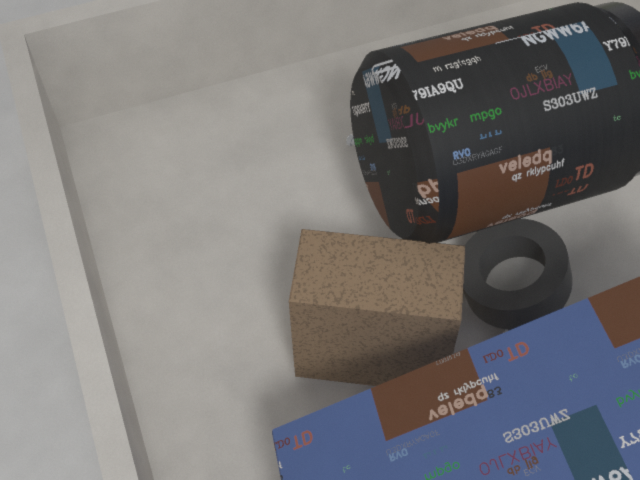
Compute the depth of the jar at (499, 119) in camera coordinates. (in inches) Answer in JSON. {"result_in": 13.9}
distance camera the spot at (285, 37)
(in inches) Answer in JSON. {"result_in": 20.6}
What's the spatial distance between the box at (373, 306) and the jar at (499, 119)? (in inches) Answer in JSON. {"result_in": 3.6}
